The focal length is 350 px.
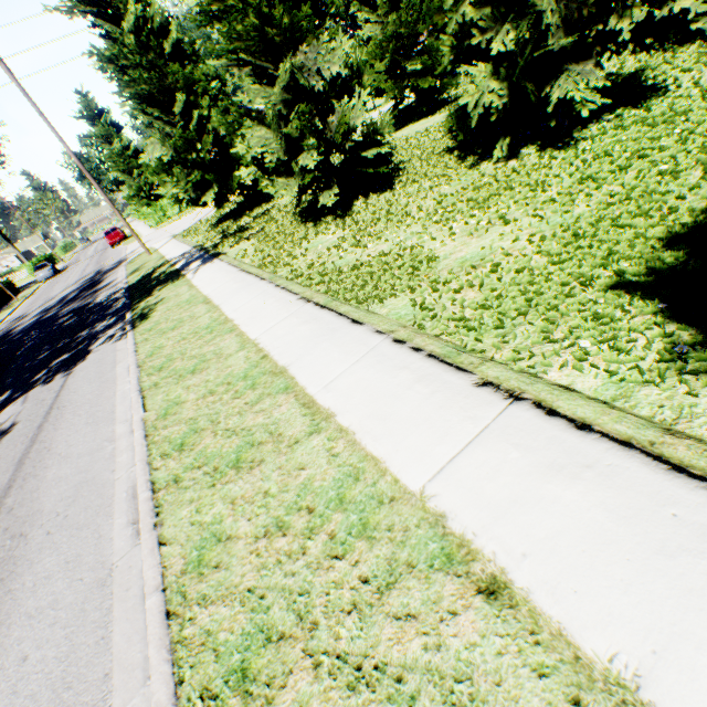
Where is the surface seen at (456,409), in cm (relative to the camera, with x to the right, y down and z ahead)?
(89, 48, 305)

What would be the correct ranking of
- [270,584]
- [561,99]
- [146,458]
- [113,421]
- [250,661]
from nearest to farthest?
[250,661]
[270,584]
[146,458]
[113,421]
[561,99]

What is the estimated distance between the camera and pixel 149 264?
16.8m

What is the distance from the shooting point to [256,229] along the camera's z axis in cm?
1317

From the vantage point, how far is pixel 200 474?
146 inches

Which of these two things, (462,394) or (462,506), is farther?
(462,394)

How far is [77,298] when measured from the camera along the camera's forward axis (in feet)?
60.0

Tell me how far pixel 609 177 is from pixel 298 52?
23.5 feet

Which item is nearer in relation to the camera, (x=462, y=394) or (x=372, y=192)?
(x=462, y=394)

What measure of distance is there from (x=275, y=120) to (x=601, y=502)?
8698 millimetres

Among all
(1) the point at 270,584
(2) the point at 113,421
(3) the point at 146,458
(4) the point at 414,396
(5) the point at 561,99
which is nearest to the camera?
(1) the point at 270,584

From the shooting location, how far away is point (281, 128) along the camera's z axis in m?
8.24

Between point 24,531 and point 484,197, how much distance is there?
862 cm

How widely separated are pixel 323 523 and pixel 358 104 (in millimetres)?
8536

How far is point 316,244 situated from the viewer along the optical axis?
8.84 metres

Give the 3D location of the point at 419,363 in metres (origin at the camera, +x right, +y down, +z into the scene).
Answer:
(0.69, 0.11, 3.69)

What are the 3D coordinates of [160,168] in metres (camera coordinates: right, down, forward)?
(-8.73, -8.38, 16.00)

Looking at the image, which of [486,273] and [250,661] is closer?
[250,661]

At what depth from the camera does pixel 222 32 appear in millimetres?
7242

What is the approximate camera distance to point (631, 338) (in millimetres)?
2943

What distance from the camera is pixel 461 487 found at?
8.20 ft

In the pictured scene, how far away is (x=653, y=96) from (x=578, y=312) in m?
7.50

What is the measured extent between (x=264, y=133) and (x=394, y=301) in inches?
248
